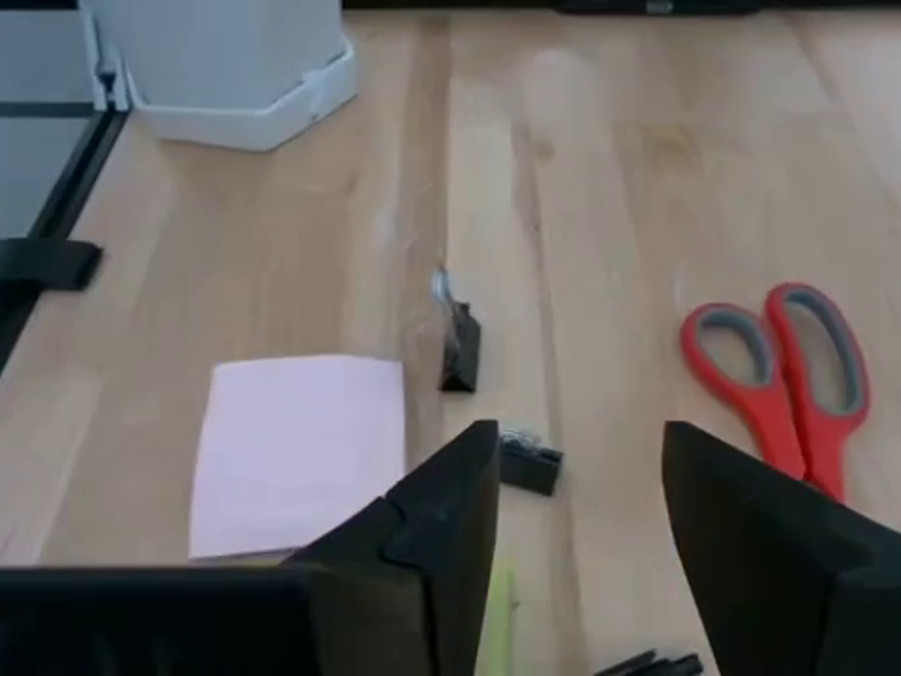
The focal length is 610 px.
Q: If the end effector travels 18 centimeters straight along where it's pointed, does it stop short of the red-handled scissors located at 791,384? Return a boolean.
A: false
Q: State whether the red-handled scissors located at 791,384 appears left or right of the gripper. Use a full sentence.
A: The red-handled scissors located at 791,384 is positioned to the gripper's right.
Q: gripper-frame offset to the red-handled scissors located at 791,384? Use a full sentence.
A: In the tool frame, the offset from the fingertips to the red-handled scissors located at 791,384 is 10.1 centimeters right, 4.8 centimeters down and 13.2 centimeters forward.
